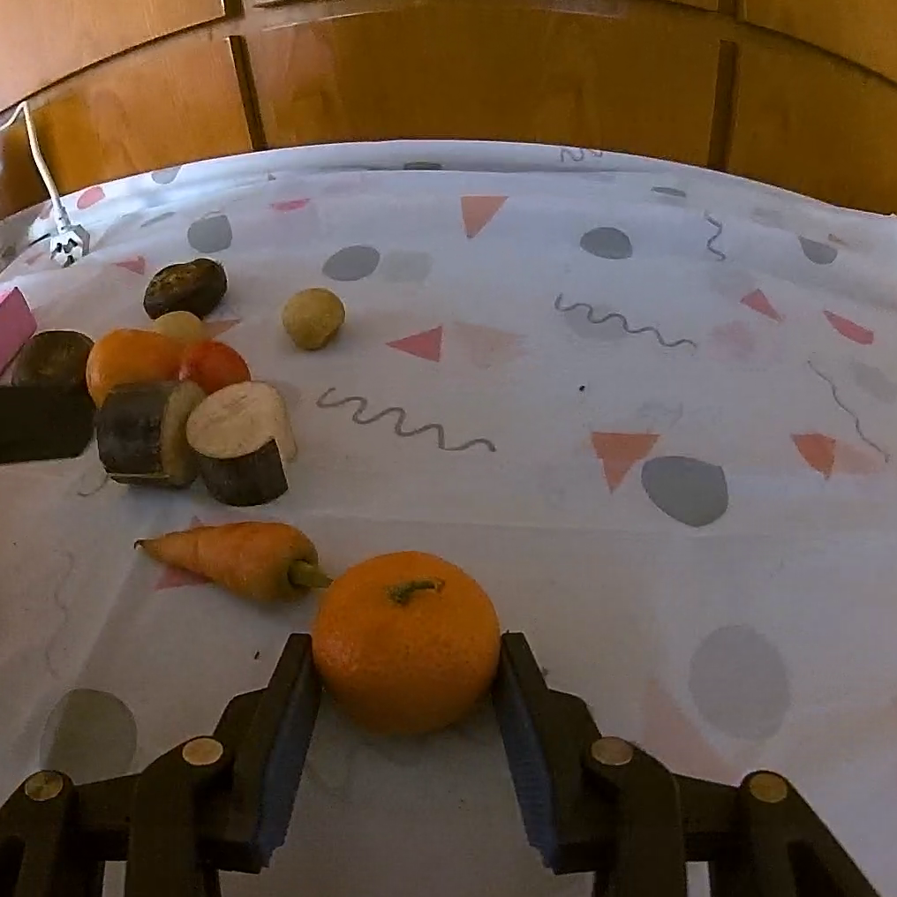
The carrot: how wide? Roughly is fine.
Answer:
0.02 meters
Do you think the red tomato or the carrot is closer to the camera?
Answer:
the carrot
